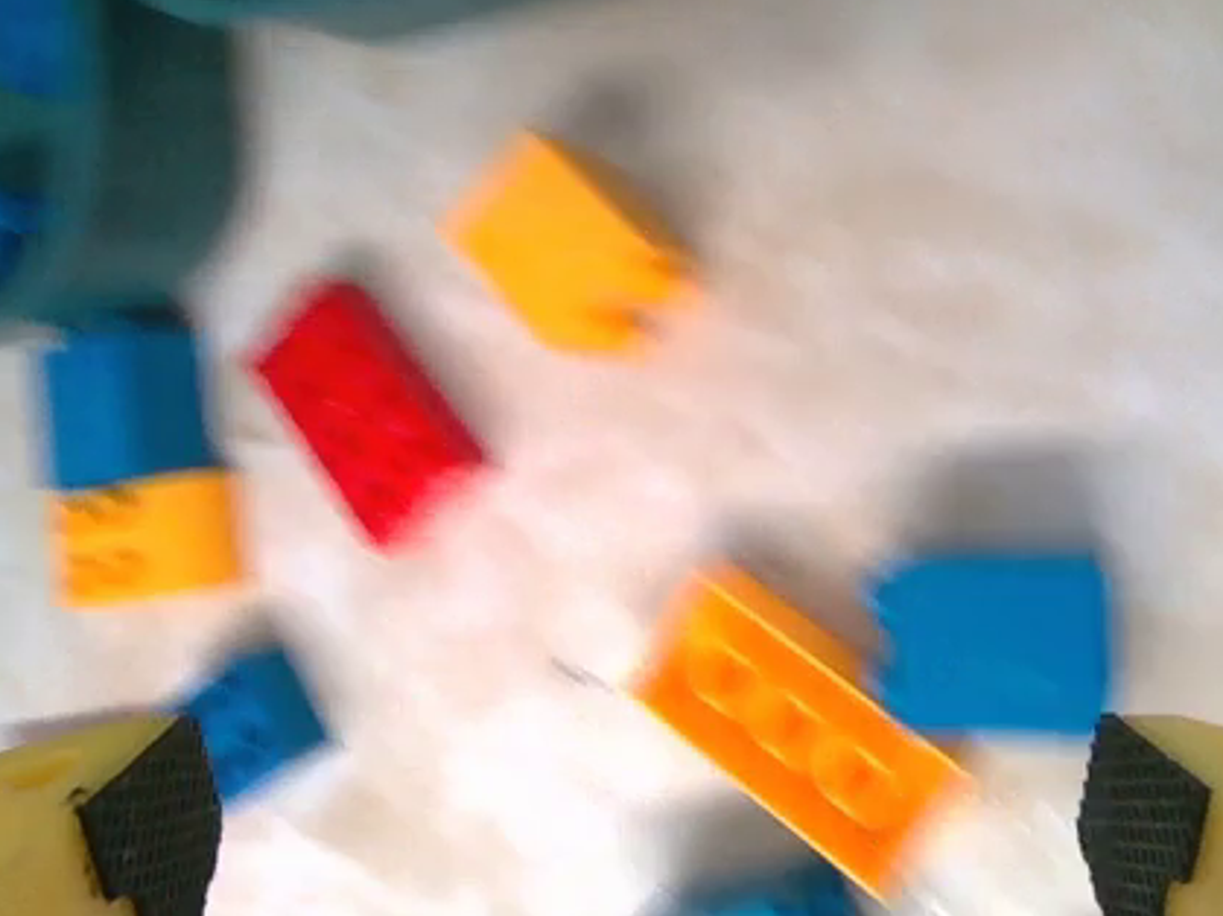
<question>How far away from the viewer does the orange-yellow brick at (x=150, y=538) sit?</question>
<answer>304 mm</answer>
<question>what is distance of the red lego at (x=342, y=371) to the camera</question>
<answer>280 mm</answer>
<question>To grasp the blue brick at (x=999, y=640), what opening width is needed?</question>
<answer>38 mm</answer>
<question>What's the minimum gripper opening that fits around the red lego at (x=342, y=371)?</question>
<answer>34 mm</answer>
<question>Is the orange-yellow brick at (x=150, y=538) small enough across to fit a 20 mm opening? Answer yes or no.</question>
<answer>no</answer>
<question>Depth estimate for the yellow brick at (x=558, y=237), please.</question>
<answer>244 mm</answer>
